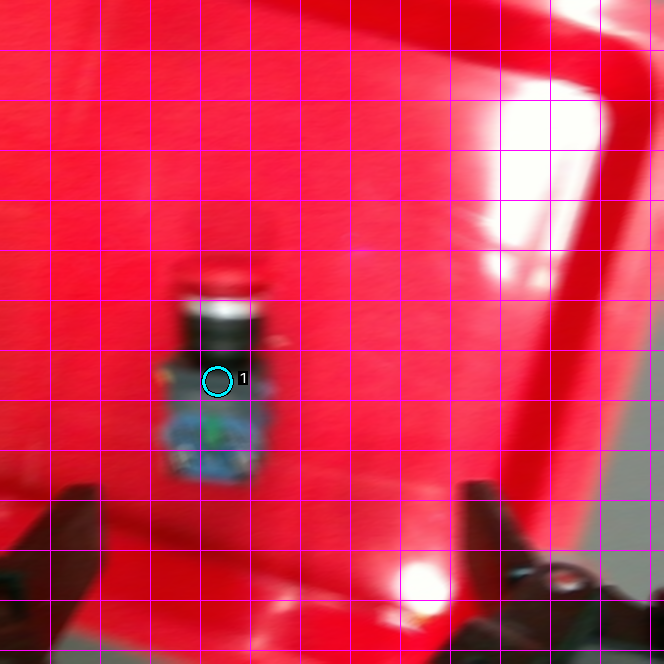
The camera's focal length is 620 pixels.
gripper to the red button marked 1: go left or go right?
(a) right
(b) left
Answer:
(b)
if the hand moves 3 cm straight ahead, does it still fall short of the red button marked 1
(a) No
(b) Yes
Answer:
(b)
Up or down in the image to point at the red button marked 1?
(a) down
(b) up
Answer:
(b)
